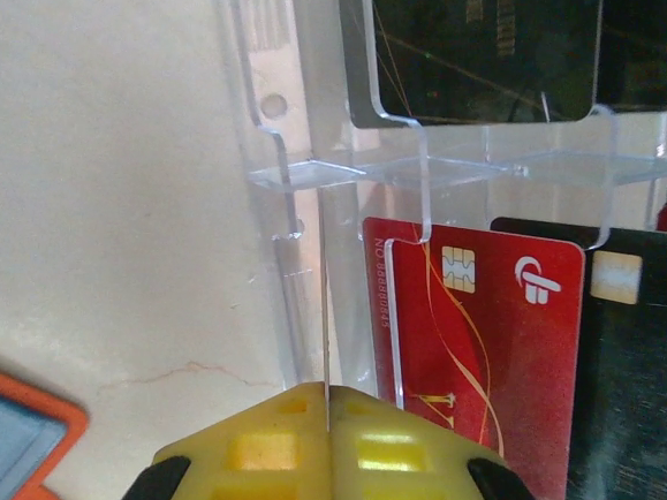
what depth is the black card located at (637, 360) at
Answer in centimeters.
9 centimeters
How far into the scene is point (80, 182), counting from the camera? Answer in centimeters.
12 centimeters
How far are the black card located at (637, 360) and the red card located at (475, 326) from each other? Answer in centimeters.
3 centimeters
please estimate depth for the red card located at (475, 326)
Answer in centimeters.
11 centimeters
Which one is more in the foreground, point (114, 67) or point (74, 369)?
point (114, 67)
